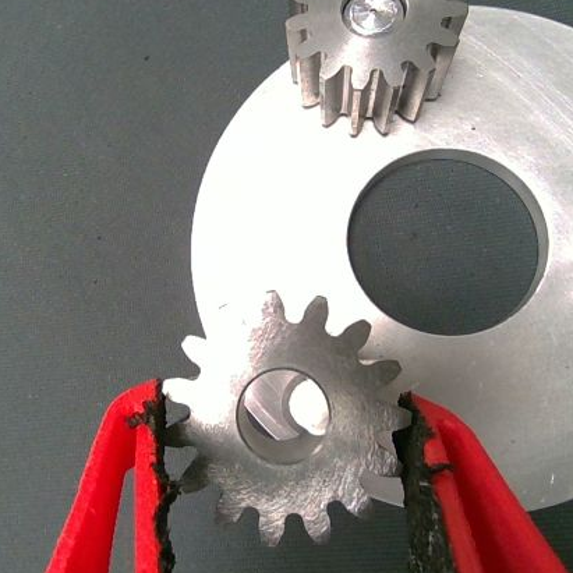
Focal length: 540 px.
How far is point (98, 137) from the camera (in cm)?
17.0
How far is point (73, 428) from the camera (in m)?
0.155
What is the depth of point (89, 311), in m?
0.160
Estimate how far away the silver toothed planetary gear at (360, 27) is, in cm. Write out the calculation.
Physical span: about 4.1 cm
Endpoints: (291, 3), (450, 59)
Span in the image = sqrt((450 - 291)^2 + (59 - 3)^2) = 169 px
Distance from the camera = focal length * physical span / span in the image = 540 * 4.1 / 169 = 13.1 cm
